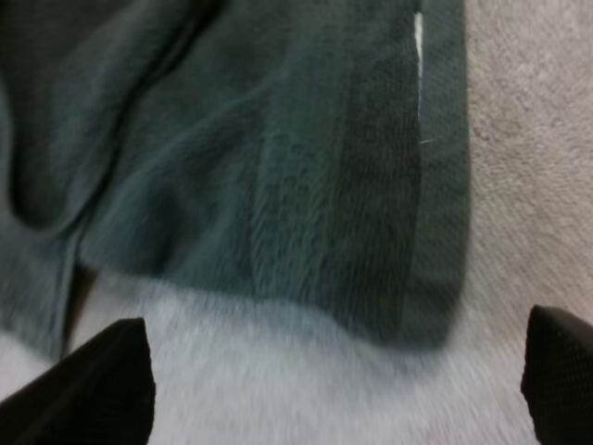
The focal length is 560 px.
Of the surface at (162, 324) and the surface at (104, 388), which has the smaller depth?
Of the surface at (162, 324) and the surface at (104, 388), the lower depth value goes to the surface at (104, 388).
